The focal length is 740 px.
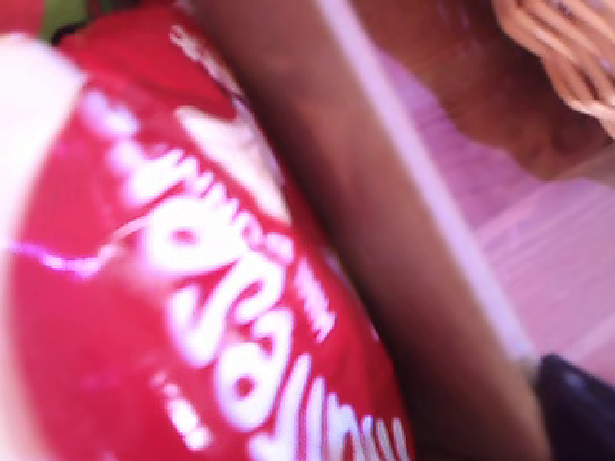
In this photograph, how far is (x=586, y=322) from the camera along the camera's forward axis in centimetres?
22.8

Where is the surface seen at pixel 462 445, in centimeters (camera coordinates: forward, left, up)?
(16.7, -3.5, -4.8)

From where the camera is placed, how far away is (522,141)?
0.22 metres

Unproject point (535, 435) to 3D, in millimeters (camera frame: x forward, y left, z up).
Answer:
(144, -44, -40)

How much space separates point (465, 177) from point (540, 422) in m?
0.10

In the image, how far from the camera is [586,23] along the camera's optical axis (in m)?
0.18

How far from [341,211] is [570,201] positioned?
0.346ft

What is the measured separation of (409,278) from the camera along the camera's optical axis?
15.2 cm

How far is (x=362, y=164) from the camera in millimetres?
144

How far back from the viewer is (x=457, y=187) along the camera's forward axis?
212 mm

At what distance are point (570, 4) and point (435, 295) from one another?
0.265ft

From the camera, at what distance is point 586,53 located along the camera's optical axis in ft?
0.60

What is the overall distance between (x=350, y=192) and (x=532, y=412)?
0.183 ft

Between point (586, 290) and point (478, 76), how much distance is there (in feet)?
0.24

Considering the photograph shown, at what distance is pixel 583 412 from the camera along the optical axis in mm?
110

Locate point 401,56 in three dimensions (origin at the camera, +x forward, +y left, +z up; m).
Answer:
(0.208, -0.027, 0.049)

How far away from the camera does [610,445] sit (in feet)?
0.34
